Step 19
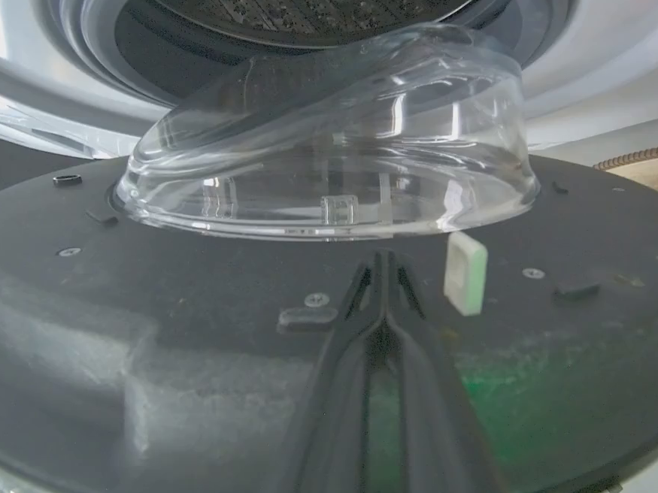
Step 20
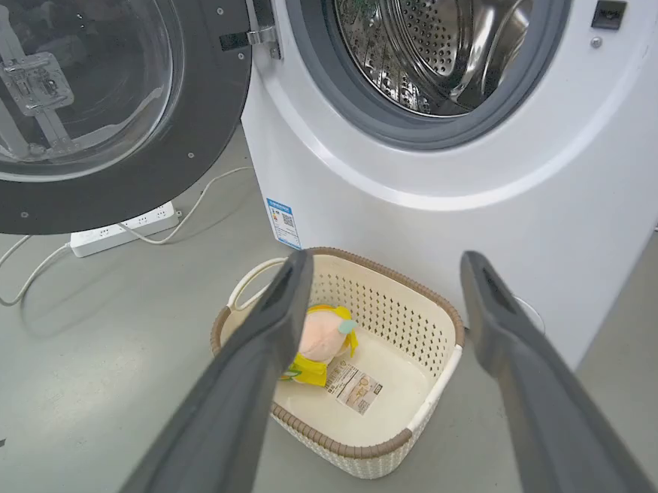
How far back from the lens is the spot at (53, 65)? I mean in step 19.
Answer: 0.265 metres
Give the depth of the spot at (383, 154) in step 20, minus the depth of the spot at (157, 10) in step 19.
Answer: 0.201 metres
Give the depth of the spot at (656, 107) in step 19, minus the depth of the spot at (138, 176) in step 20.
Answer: -0.179 metres
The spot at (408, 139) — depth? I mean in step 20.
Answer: 0.470 metres
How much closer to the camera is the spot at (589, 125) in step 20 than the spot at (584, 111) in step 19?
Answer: 0.050 metres
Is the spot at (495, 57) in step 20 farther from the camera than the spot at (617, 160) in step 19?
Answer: Yes
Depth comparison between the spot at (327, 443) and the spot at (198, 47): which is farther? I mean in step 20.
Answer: The spot at (198, 47)
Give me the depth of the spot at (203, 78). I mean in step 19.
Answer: 0.355 metres
